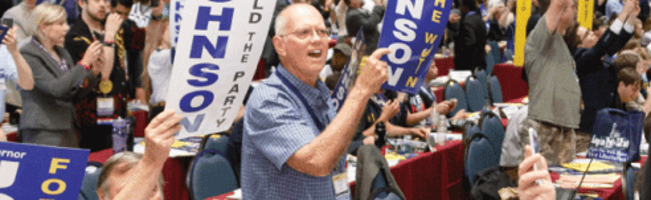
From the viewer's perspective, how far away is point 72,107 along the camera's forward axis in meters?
5.60

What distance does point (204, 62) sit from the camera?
2873 mm

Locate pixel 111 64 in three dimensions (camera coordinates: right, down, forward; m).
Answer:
(-1.40, -0.24, 6.08)

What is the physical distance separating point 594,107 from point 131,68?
4878 mm

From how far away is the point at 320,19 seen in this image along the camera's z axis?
2.87 m

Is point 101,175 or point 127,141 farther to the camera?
point 127,141

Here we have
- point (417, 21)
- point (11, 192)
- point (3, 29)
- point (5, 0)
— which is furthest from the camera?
point (5, 0)

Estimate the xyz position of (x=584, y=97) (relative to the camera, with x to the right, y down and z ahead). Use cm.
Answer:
(183, -2, 635)

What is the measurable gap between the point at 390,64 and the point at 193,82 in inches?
39.4

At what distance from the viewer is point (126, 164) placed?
2583mm

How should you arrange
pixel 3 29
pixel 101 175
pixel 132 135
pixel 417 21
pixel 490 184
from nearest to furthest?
1. pixel 101 175
2. pixel 417 21
3. pixel 3 29
4. pixel 490 184
5. pixel 132 135

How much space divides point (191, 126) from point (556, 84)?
120 inches

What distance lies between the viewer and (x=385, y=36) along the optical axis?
11.8 ft

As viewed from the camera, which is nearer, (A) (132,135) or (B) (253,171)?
(B) (253,171)

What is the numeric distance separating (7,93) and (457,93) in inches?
154

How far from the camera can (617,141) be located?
486 cm

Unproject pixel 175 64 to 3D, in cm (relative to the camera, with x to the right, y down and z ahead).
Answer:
(-45, -11, 277)

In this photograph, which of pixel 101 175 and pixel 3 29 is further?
pixel 3 29

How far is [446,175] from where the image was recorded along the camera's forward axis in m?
6.11

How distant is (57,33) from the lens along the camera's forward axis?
5.50 m

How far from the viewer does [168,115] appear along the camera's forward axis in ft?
7.10

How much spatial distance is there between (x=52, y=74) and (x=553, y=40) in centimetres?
298

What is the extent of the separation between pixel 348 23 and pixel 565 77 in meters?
3.95
